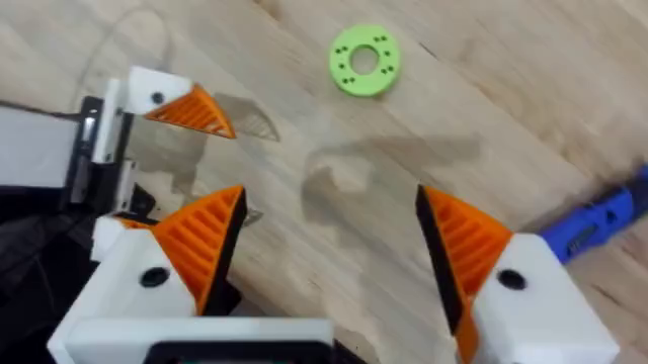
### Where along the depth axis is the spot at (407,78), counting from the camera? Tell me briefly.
About 47.7 centimeters.

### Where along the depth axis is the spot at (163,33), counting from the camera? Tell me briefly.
About 48.8 centimeters.

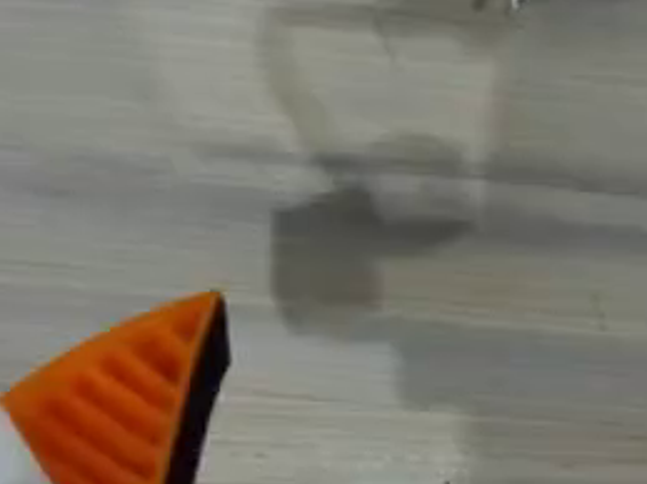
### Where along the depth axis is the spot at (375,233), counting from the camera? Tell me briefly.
About 35.4 centimeters.

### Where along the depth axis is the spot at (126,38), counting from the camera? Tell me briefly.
About 34.4 centimeters.

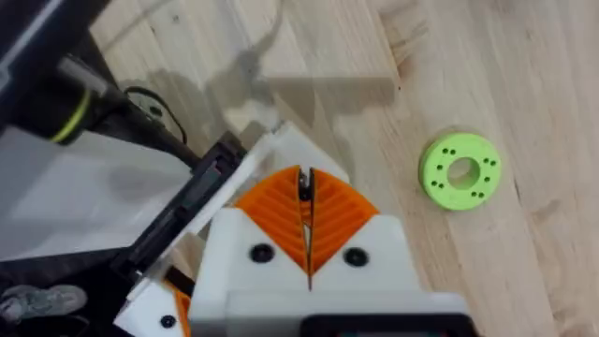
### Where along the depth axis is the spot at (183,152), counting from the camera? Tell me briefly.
About 20.9 centimeters.

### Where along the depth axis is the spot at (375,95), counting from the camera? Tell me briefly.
About 38.1 centimeters.

